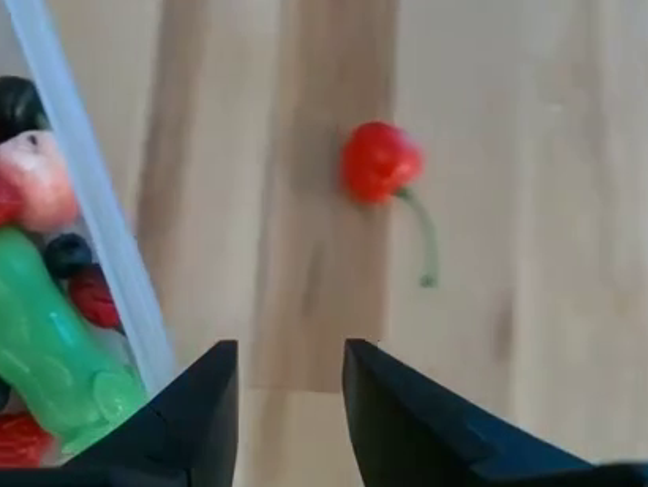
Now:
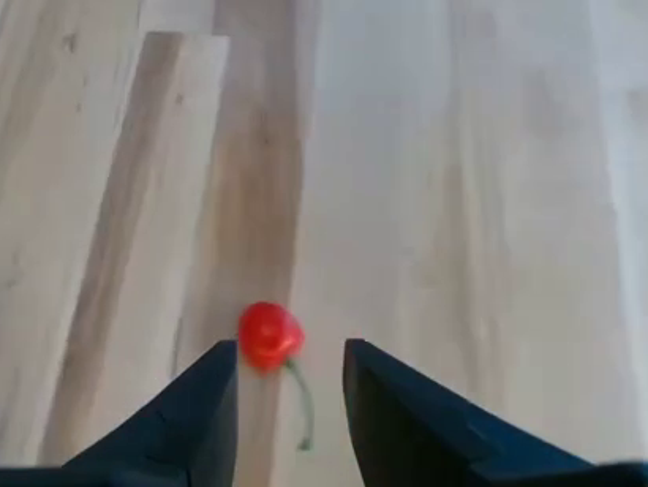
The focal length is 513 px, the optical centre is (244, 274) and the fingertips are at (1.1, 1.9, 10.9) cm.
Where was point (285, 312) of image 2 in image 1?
[399, 134]
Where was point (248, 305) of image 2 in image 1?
[355, 127]
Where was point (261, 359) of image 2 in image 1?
[369, 190]
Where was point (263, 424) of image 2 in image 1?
[374, 262]
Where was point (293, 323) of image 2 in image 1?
[409, 146]
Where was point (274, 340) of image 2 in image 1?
[386, 166]
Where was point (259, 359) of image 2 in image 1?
[366, 191]
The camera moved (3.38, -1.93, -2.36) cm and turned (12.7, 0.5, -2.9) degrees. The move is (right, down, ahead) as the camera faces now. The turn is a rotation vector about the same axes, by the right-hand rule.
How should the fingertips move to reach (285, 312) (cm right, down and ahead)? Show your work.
Same point in image 1: (399, 134)
Lens distortion: small
With the camera's turn undone = (399, 134) rotated by (-12.7, -0.5, 2.9) degrees = (393, 259)
Disparity in x = 393 - 285 = 108 px
Pixels from centre = 393 - 244 = 149 px
Depth = (focal length · move right - pixels from centre · move ahead) / disparity = (513 · 3.38 - 149 · (-2.36)) / 108 = (1733.94 - (-351.64)) / 108 = 2085.58 / 108 = 19.3 cm
Right of the camera = (x - centre x) · depth / focal length = (285 - 244) · 19.3 / 513 = 1.5 cm
Down from the camera = (y - centre y) · depth / focal length = (312 - 274) · 19.3 / 513 = 1.4 cm
From the fingertips = (right, down, depth) - fingertips = (1.5, 1.4, 19.3) - (1.1, 1.9, 10.9) = (0.4, -0.5, 8.4) cm
Between the fingers? no
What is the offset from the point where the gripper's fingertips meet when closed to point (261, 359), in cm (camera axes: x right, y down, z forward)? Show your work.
Same point in image 1: (369, 190)
Lens distortion: small
With the camera's turn undone = (369, 190) rotated by (-12.7, -0.5, 2.9) degrees = (364, 311)
Disparity in x = 364 - 261 = 103 px
Pixels from centre = 364 - 244 = 120 px
Depth = (focal length · move right - pixels from centre · move ahead) / disparity = (513 · 3.38 - 120 · (-2.36)) / 103 = (1733.94 - (-283.2)) / 103 = 2017.14 / 103 = 19.6 cm
Right of the camera = (x - centre x) · depth / focal length = (261 - 244) · 19.6 / 513 = 0.6 cm
Down from the camera = (y - centre y) · depth / focal length = (359 - 274) · 19.6 / 513 = 3.2 cm
From the fingertips = (right, down, depth) - fingertips = (0.6, 3.2, 19.6) - (1.1, 1.9, 10.9) = (-0.5, 1.3, 8.7) cm
Between the fingers? no
